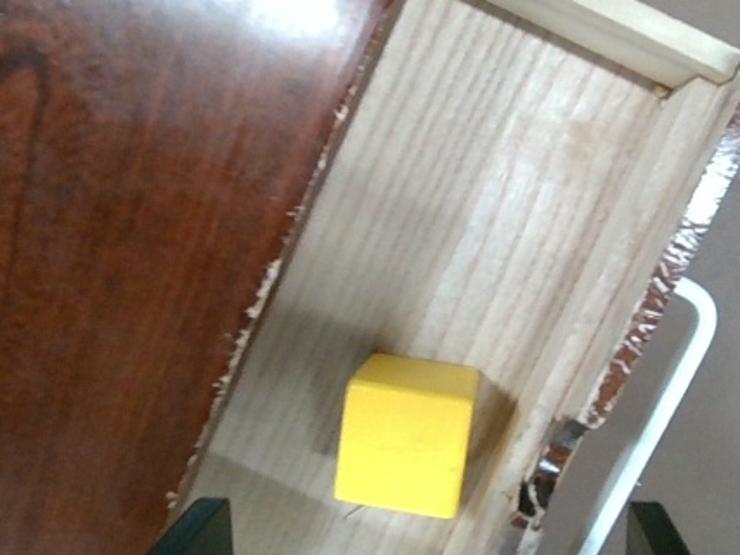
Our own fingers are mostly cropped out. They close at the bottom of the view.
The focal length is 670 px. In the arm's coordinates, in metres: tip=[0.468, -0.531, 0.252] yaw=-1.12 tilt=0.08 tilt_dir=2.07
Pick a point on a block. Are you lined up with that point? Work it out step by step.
Block: pixel (409, 434)
Going straight down, the gripper lands at: (463, 424)
Offset right in the picture ≈ -0.021 m
Offset up in the picture ≈ -0.003 m
Picture right, in the arm's axes = (cos(yaw), sin(yaw)) = (cos(-1.12), sin(-1.12)) = (0.436, -0.900)
Picture up, in the arm's axes = (-sin(yaw), cos(yaw)) = (0.900, 0.436)
Move = offset right × picture right + offset up × picture up = -0.021 × (0.436, -0.900) + (-0.003) × (0.900, 0.436) = (-0.012, 0.018) m
Target = tip + move = (0.468, -0.531) + (-0.012, 0.018) = (0.456, -0.513) m
Length of the move = √((-0.012)² + 0.018²) = 0.022 m
Lined up (within 0.02 m)? 0.022 ≥ 0.02, so no
